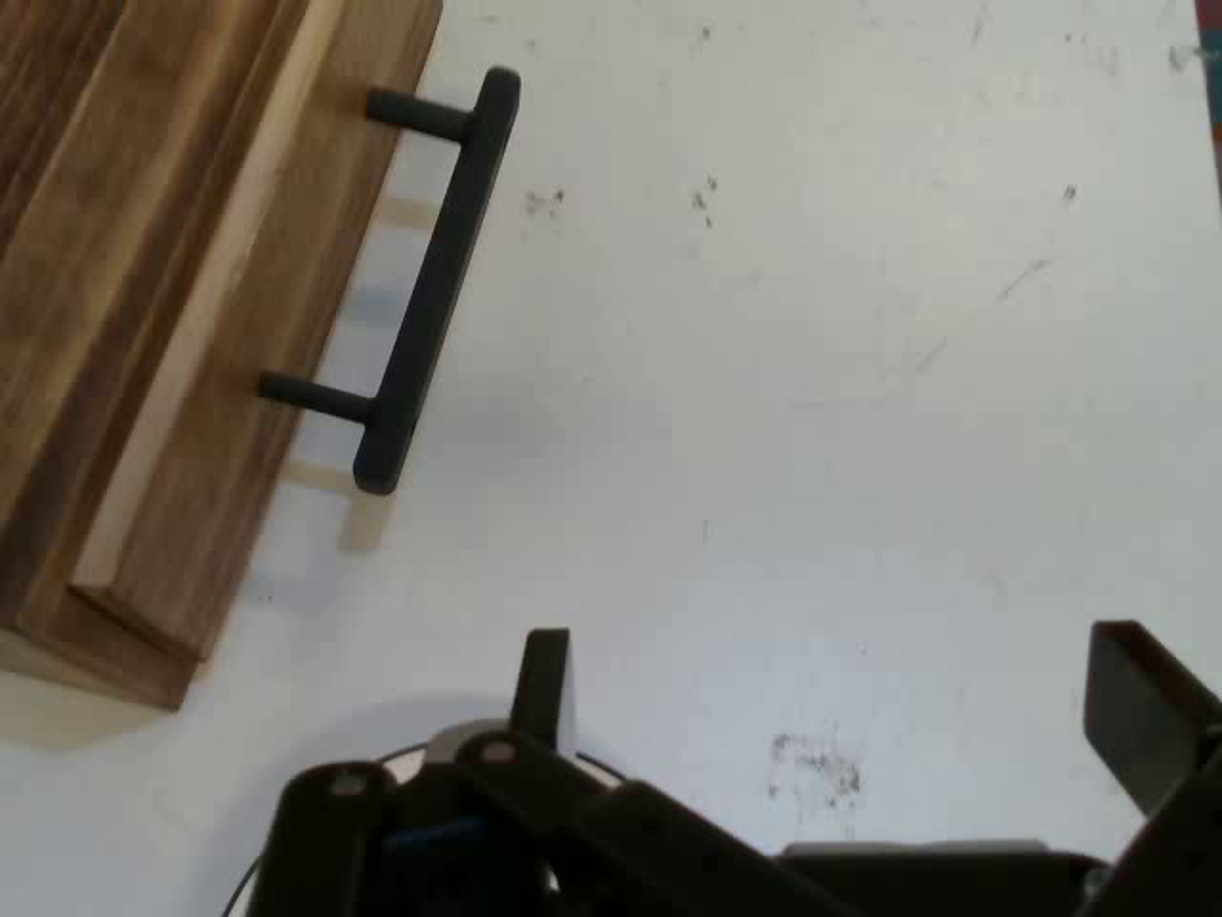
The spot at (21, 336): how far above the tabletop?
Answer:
0.143 meters.
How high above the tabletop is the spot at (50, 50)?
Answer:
0.144 meters.
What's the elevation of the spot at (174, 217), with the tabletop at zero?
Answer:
0.133 meters.
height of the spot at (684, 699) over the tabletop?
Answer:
0.000 meters.
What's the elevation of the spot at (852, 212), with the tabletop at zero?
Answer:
0.000 meters.
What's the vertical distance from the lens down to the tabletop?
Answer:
0.441 meters.
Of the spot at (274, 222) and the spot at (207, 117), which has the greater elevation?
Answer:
The spot at (207, 117).
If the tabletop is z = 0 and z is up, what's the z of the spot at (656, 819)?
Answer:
0.327 meters.
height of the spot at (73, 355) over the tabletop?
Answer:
0.139 meters.
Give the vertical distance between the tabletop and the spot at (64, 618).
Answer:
0.110 meters.
